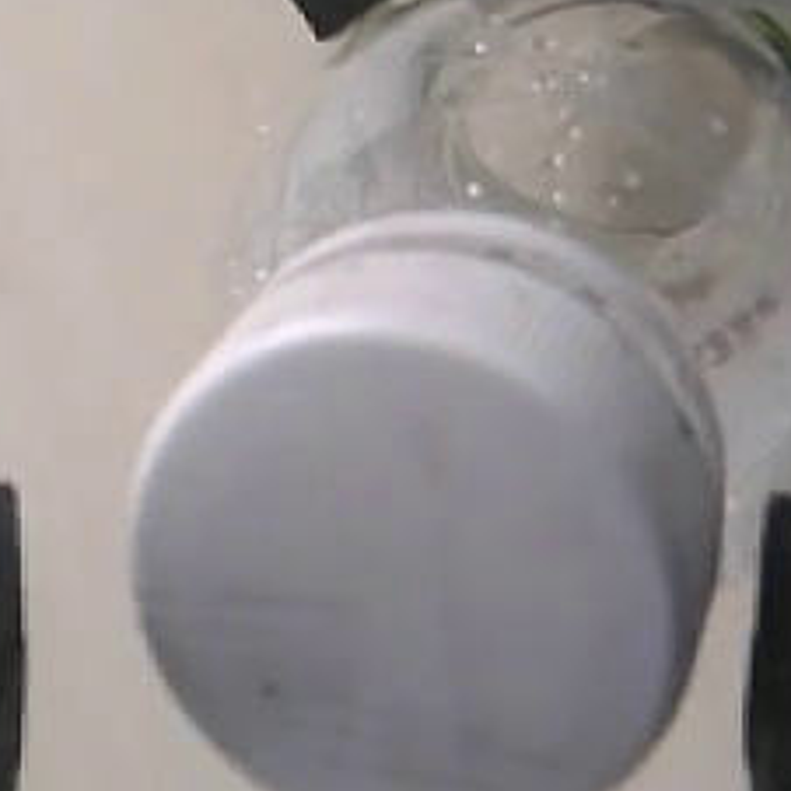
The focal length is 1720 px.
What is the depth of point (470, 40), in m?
0.166
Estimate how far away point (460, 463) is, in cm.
11.2
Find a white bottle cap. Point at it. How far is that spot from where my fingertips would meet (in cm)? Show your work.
Where the fingertips would meet: pixel (408, 619), depth ~ 12.0 cm
White bottle cap: pixel (435, 484), depth ~ 11.2 cm
Forward = object depth - fingertip depth = 11.2 - 12.0 = -0.8 cm
Right of the fingertips ~ 0.2 cm
Down from the fingertips ~ -1.1 cm
Straight-line distance = sqrt(forward**2 + right**2 + down**2) = sqrt((-0.8)**2 + 0.2**2 + (-1.1)**2) = 1.4 cm
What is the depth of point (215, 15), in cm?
40.9
